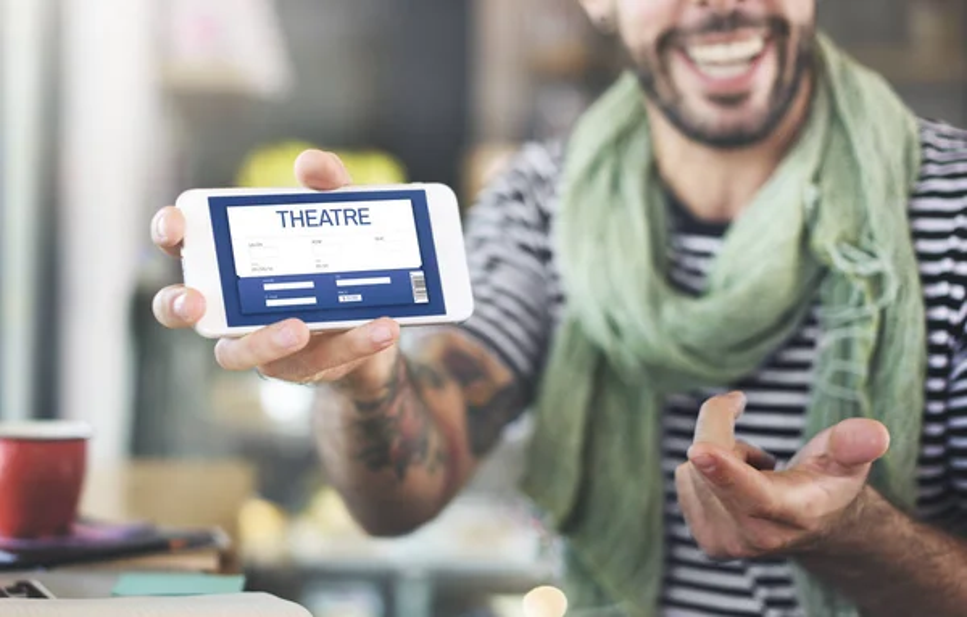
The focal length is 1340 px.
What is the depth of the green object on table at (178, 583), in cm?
79.6
